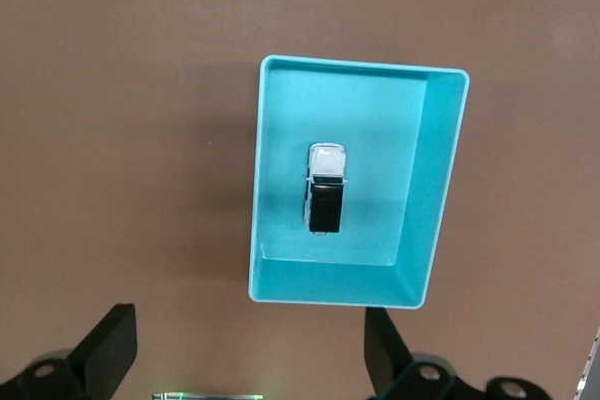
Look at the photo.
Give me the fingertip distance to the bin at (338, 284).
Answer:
0.430 metres
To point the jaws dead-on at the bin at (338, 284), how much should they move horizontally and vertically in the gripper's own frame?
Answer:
right by 0.100 metres / down by 0.148 metres
